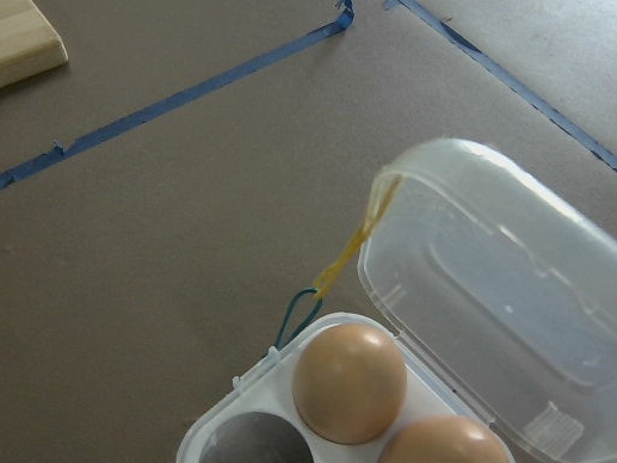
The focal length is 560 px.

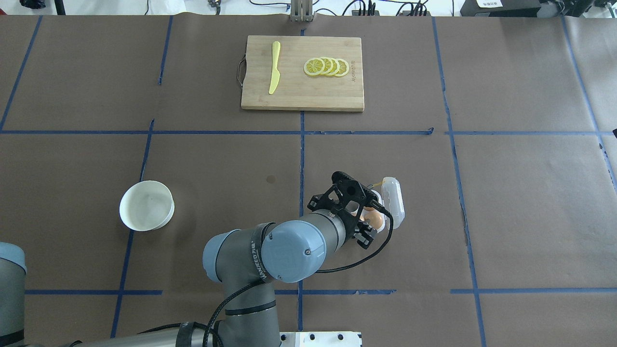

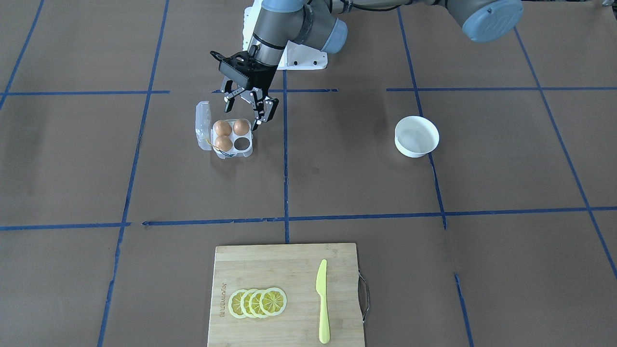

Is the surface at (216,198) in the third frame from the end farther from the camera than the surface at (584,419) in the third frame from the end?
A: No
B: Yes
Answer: B
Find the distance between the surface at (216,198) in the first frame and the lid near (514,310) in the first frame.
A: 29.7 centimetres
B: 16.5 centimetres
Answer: B
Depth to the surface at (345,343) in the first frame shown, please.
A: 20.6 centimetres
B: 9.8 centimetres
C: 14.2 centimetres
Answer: A
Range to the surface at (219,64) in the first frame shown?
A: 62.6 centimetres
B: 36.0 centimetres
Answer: B
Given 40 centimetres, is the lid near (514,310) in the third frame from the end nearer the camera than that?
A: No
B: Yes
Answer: B
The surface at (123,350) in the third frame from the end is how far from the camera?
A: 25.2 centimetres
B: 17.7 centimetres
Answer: A
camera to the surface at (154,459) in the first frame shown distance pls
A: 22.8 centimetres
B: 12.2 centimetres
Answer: A
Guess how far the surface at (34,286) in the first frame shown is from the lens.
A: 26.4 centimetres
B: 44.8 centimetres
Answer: A
